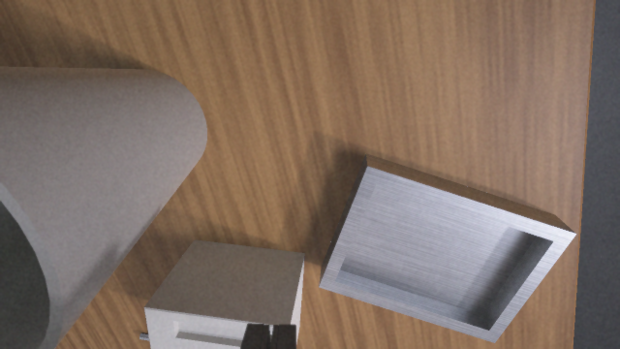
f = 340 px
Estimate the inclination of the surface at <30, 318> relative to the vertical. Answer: about 6°
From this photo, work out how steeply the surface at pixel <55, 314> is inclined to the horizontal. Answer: about 0°
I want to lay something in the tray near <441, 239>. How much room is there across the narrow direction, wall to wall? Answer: about 2 inches
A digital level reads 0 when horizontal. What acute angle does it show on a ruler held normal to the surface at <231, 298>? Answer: about 0°
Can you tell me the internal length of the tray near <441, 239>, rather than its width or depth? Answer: about 3 inches
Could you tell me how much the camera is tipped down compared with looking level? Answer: about 66°
